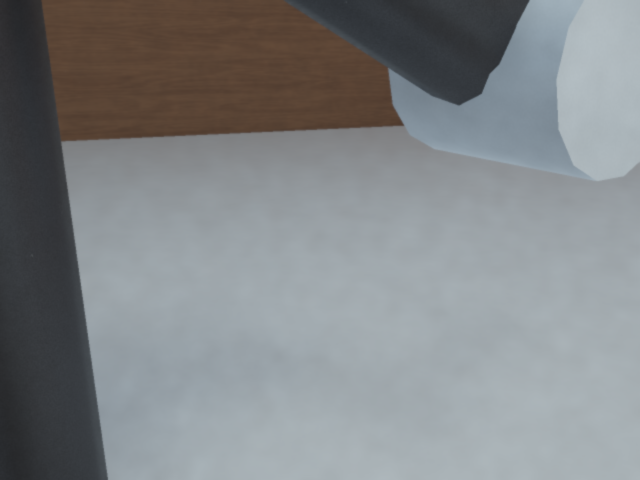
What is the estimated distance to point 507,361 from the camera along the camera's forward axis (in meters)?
0.948

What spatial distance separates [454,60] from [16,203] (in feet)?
0.582

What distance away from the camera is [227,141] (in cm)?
254.6

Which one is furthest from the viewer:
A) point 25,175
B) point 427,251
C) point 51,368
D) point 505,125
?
point 427,251

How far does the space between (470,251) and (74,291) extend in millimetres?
1144

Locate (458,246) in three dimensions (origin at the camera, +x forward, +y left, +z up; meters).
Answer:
(1.427, -0.249, -0.012)

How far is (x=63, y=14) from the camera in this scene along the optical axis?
2.374m

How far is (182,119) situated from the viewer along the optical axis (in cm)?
262.5

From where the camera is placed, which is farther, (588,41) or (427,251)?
(427,251)

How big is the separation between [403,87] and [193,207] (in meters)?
1.328

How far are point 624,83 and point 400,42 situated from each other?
0.315 ft

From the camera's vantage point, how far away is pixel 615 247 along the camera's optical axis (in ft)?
4.748

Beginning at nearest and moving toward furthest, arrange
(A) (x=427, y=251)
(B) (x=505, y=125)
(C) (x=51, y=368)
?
(C) (x=51, y=368), (B) (x=505, y=125), (A) (x=427, y=251)

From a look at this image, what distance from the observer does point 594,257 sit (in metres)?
1.382

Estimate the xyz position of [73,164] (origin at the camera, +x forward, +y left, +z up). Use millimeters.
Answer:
(2097, 651, 199)

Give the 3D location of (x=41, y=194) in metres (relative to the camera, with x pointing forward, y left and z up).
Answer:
(0.288, 0.101, 0.016)

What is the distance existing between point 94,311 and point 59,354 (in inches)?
31.36

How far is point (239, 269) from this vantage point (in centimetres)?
126.6

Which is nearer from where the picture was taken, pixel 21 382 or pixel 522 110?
pixel 21 382

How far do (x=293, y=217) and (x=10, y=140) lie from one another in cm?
133.1

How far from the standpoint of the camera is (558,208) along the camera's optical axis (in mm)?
1741

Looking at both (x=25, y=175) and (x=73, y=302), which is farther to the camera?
(x=73, y=302)

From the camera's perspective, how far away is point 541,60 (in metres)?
0.308
